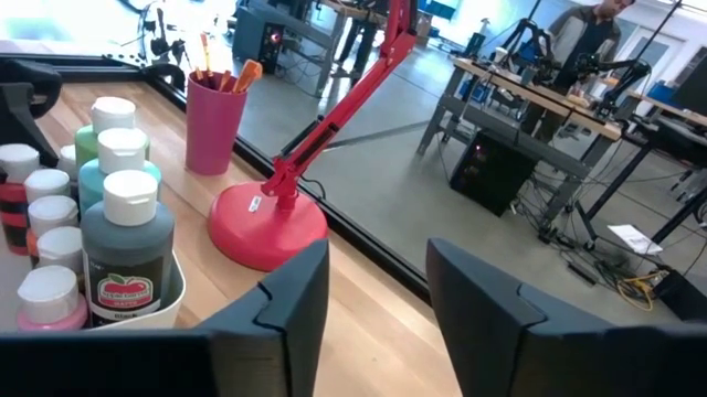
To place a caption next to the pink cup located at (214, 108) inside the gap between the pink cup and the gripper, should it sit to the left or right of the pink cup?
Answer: Right
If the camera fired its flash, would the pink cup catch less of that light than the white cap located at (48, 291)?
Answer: Yes
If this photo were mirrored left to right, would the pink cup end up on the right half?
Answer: Yes
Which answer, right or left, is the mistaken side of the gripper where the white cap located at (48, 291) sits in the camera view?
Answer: Right
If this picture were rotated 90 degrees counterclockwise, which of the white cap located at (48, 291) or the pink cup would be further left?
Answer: The pink cup
